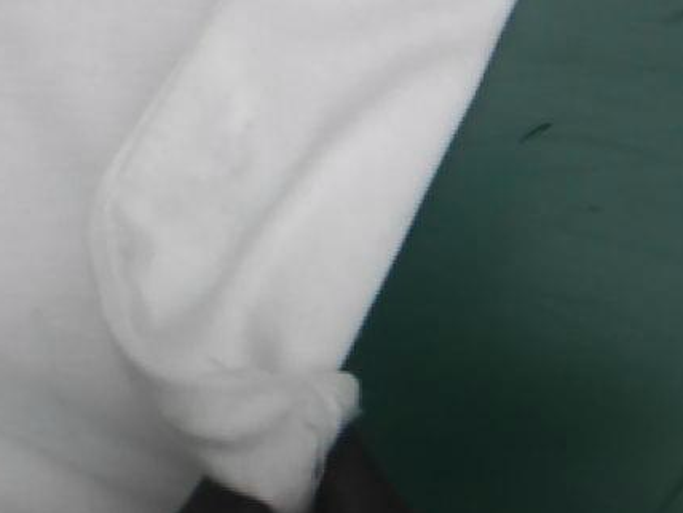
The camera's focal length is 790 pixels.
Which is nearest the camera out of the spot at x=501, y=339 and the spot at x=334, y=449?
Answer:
spot at x=334, y=449
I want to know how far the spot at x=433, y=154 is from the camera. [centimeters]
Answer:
13.5
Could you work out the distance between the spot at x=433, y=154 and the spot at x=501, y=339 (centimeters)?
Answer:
3.8
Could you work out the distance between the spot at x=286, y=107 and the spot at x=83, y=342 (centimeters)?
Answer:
5.3
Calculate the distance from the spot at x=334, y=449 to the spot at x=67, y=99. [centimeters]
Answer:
8.0
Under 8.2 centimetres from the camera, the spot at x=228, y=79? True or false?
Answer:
false
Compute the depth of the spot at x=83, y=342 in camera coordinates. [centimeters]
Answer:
13.4
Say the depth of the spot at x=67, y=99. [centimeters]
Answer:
13.9
